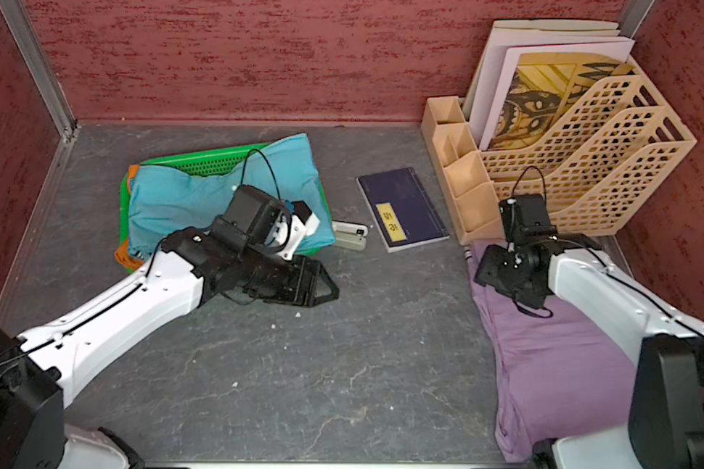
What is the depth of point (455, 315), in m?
0.943
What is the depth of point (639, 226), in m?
1.029
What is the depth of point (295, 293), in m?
0.690
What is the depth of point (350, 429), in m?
0.817
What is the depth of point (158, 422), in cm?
82.2
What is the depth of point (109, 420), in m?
0.820
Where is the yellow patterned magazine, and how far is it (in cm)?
(542, 88), 99.5 cm
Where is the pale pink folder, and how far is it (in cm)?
(511, 40), 99.4 cm
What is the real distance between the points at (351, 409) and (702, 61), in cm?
81.2
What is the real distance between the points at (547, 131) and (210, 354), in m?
0.768
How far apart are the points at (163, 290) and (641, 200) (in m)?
0.874
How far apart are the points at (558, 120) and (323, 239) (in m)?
0.527
